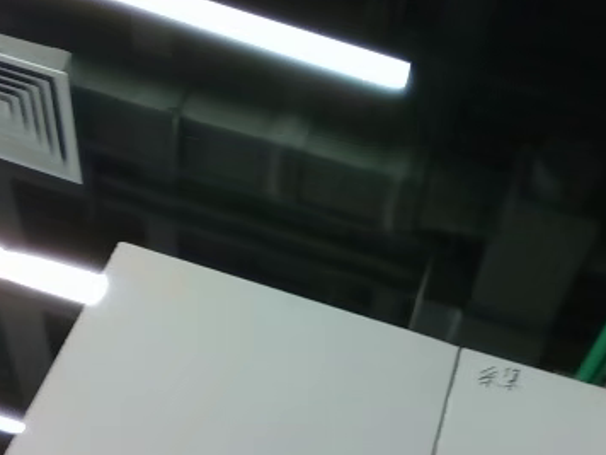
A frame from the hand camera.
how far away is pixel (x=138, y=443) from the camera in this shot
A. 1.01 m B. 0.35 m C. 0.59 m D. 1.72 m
A
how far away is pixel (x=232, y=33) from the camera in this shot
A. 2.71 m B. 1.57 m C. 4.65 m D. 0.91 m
A
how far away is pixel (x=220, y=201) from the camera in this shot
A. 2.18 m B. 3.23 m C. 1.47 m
B
